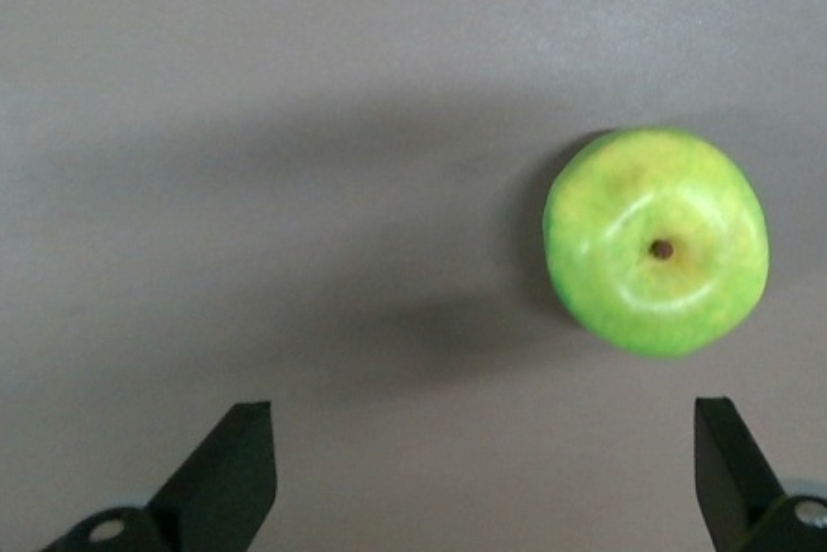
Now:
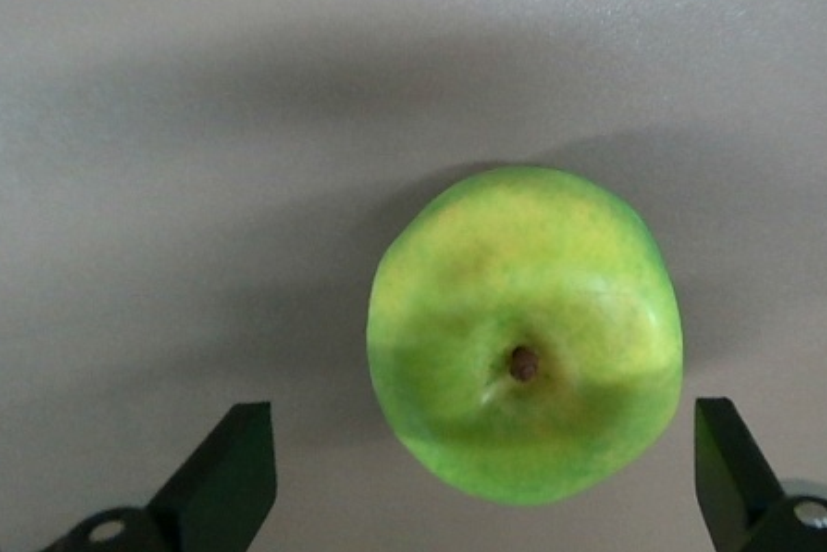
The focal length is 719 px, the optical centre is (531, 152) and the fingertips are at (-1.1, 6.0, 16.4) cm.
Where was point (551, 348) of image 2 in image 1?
[683, 237]
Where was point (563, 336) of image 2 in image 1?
[692, 227]
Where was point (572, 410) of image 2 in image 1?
[697, 280]
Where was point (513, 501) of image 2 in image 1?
[656, 349]
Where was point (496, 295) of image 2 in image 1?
[647, 198]
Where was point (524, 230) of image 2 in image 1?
[664, 156]
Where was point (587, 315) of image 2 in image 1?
[709, 213]
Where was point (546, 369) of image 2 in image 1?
[678, 254]
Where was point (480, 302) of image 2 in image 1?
[635, 203]
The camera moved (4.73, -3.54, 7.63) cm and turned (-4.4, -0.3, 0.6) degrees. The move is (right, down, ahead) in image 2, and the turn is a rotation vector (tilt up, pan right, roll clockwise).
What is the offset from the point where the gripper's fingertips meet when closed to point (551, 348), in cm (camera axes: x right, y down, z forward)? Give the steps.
Same point in image 1: (683, 237)
Lens distortion: small
Corrected for the turn = (683, 237) rotated by (4.4, 0.3, -0.6) degrees = (687, 180)
Shift in y = 180 - 348 = -168 px
Pixels from centre = 180 - 152 = 28 px
Depth = (focal length · move down - pixels from centre · move ahead) / shift = (719 · (-3.54) - 28 · 7.63) / (-168) = (-2545.26 - 213.64) / (-168) = -2758.9 / (-168) = 16.4 cm
Right of the camera = (x - centre x) · depth / focal length = (551 - 531) · 16.4 / 719 = 0.5 cm
Down from the camera = (y - centre y) · depth / focal length = (348 - 152) · 16.4 / 719 = 4.5 cm
Offset = (right, down, depth) - fingertips = (0.5, 4.5, 16.4) - (-1.1, 6.0, 16.4) = (1.6, -1.5, 0.0) cm
Would the fingertips close on that exact spot? maybe
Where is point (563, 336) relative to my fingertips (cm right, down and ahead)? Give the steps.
Same point in image 1: (692, 227)
Lens distortion: small
Corrected for the turn = (692, 227) rotated by (4.4, 0.3, -0.6) degrees = (696, 170)
Shift in y = 170 - 336 = -166 px
Pixels from centre = 170 - 152 = 18 px
Depth = (focal length · move down - pixels from centre · move ahead) / shift = (719 · (-3.54) - 18 · 7.63) / (-166) = (-2545.26 - 137.34) / (-166) = -2682.6 / (-166) = 16.2 cm
Right of the camera = (x - centre x) · depth / focal length = (563 - 531) · 16.2 / 719 = 0.7 cm
Down from the camera = (y - centre y) · depth / focal length = (336 - 152) · 16.2 / 719 = 4.1 cm
Offset = (right, down, depth) - fingertips = (0.7, 4.1, 16.2) - (-1.1, 6.0, 16.4) = (1.8, -1.9, -0.2) cm
Would the fingertips close on that exact spot? no
